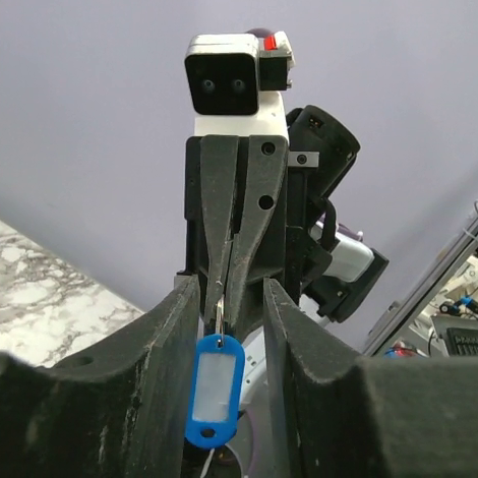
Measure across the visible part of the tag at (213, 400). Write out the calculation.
Real size ≈ 4.4 cm
Edge pixels: (208, 449), (222, 336)
Apparent size = √((222 − 208)² + (449 − 336)²) = 114 px
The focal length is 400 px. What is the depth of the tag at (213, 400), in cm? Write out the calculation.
Depth = focal length × real size ÷ apparent size = 400 × 4.4 ÷ 114 = 15.4 cm
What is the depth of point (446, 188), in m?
0.742
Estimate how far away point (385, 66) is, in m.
0.703
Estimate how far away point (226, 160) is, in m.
0.220
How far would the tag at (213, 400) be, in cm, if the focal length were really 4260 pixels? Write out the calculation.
Depth = focal length × real size ÷ apparent size = 4260 × 4.4 ÷ 114 = 164.4 cm
